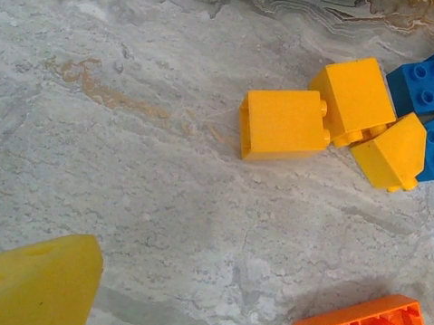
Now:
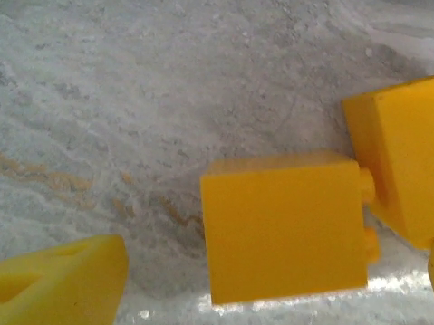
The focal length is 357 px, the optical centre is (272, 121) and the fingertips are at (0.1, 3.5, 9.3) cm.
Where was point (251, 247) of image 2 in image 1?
[271, 124]
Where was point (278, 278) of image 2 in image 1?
[283, 139]
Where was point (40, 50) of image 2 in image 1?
[149, 42]
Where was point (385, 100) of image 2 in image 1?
[330, 67]
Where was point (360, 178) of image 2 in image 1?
[320, 104]
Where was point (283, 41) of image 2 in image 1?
[277, 51]
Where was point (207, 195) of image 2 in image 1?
[251, 99]
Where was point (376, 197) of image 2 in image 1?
[327, 116]
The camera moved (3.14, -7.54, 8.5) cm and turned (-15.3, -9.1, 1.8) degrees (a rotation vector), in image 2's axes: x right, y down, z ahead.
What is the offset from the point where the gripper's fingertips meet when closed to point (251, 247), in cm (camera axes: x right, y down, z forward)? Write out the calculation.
Match in image 1: (271, 124)
Lens distortion: small
Without the rotation = (271, 124) rotated by (15.3, 9.1, -1.8) degrees = (328, 25)
Shift in y = 25 − 247 = -222 px
Pixels from centre = 25 − 121 = -96 px
Depth = (focal length × move down − pixels from centre × move ahead) ÷ shift = (357 × (-7.54) − (-96) × 8.5) ÷ (-222) = (-2691.78 − (-816)) ÷ (-222) = -1875.78 ÷ (-222) = 8.4 cm
Right of the camera = (x − centre x) × depth ÷ focal length = (251 − 272) × 8.4 ÷ 357 = -0.5 cm
Down from the camera = (y − centre y) × depth ÷ focal length = (247 − 121) × 8.4 ÷ 357 = 3.0 cm
From the fingertips = (right, down, depth) − fingertips = (-0.5, 3.0, 8.4) − (0.1, 3.5, 9.3) = (-0.6, -0.5, -0.9) cm
If I closed now, would that point be between the fingertips? yes
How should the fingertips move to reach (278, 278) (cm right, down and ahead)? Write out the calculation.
Match in image 1: (283, 139)
Lens distortion: small
Without the rotation = (283, 139) rotated by (15.3, 9.1, -1.8) degrees = (341, 40)
Shift in y = 40 − 278 = -238 px
Pixels from centre = 40 − 121 = -81 px
Depth = (focal length × move down − pixels from centre × move ahead) ÷ shift = (357 × (-7.54) − (-81) × 8.5) ÷ (-238) = (-2691.78 − (-688.5)) ÷ (-238) = -2003.28 ÷ (-238) = 8.4 cm
Right of the camera = (x − centre x) × depth ÷ focal length = (278 − 272) × 8.4 ÷ 357 = 0.1 cm
Down from the camera = (y − centre y) × depth ÷ focal length = (278 − 121) × 8.4 ÷ 357 = 3.7 cm
From the fingertips = (right, down, depth) − fingertips = (0.1, 3.7, 8.4) − (0.1, 3.5, 9.3) = (0.0, 0.2, -0.9) cm
If I closed now, would that point be between the fingertips? yes
